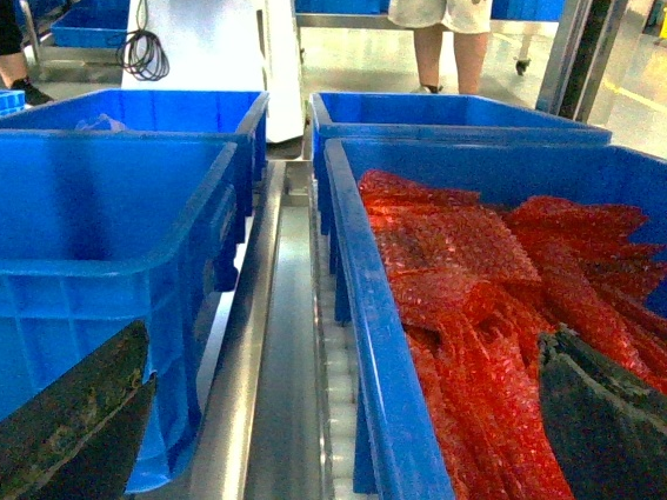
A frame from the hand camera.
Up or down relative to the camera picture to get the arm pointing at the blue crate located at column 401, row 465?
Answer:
down
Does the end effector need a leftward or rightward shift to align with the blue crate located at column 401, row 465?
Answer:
right
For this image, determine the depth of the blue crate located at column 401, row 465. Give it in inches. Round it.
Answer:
6
